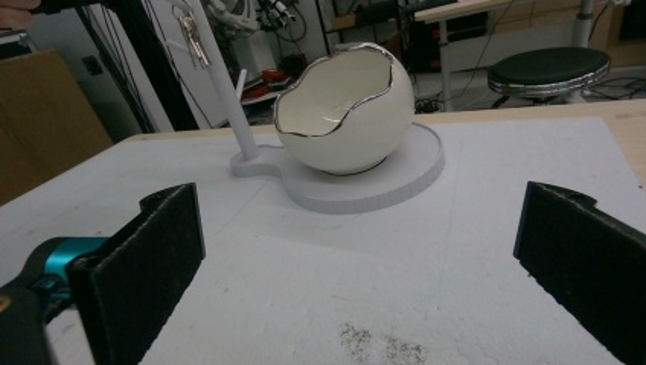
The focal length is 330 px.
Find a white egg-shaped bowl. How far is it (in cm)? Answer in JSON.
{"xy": [360, 73], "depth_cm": 32.6}
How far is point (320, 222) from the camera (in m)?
0.288
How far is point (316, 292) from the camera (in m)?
0.223
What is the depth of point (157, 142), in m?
0.626
